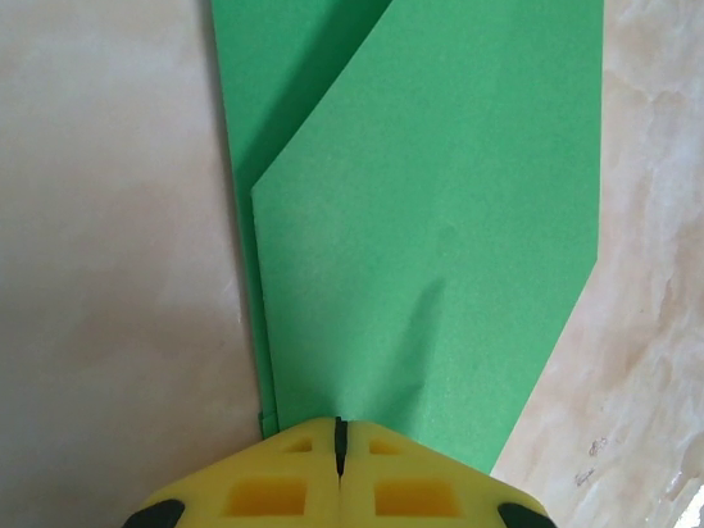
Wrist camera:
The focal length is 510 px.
Question: what's the side-to-side gap from the fingers to the green sheet @ (412, 96)
[centimetres] Format: JSON Count left as positive.
Answer: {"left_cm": -1.2}

Question: From the tips of the fingers, how far forward along the approach axis is the green sheet @ (412, 96)? [centimetres] Format: JSON
Answer: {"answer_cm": 2.4}

Question: I'm the arm. In my wrist camera, how far is the green sheet @ (412, 96) above or below where I'm pointing? [centimetres] Format: JSON Count down as positive.
Answer: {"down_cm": -6.0}

